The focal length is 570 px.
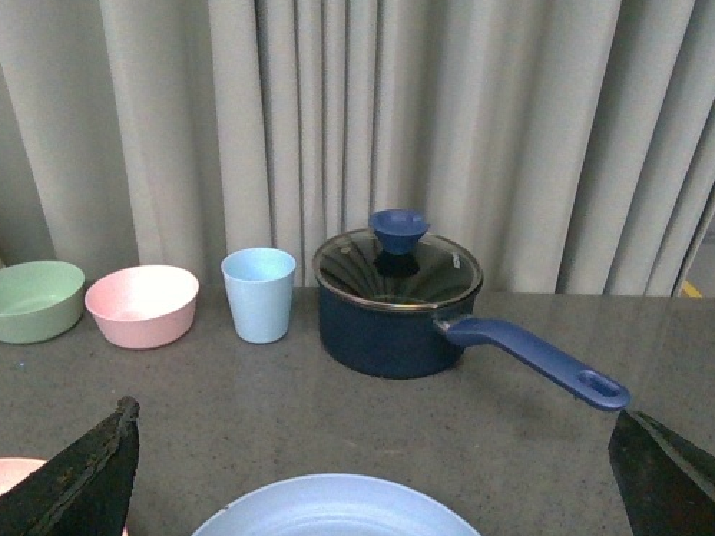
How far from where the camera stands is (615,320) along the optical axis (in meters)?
0.679

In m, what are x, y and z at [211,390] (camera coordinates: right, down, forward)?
(-0.138, 0.116, 0.527)

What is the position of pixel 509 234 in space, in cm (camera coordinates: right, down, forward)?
(18.8, -4.1, 72.5)

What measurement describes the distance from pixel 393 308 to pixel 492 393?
0.132m

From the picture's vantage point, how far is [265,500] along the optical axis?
39.2 centimetres

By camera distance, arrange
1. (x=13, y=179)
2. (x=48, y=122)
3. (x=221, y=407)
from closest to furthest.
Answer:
(x=221, y=407), (x=48, y=122), (x=13, y=179)

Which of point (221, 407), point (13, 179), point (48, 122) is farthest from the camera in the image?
point (13, 179)

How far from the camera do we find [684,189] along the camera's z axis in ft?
2.186

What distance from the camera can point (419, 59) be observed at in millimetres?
617

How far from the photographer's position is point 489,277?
0.762 m

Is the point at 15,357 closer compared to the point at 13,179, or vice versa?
the point at 15,357

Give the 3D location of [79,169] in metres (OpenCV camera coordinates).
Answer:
(-0.322, -0.114, 0.647)

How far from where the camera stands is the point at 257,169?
63.2 centimetres

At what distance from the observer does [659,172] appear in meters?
0.651

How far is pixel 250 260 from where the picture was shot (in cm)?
63.3

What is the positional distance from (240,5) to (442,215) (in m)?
0.321

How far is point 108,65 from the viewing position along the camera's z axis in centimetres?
60.7

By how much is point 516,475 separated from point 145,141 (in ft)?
1.601

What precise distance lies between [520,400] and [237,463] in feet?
0.877

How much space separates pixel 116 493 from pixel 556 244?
2.215 feet

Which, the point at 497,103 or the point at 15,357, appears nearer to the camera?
the point at 15,357

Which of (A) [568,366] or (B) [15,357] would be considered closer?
(A) [568,366]

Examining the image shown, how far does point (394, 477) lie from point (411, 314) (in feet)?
0.469
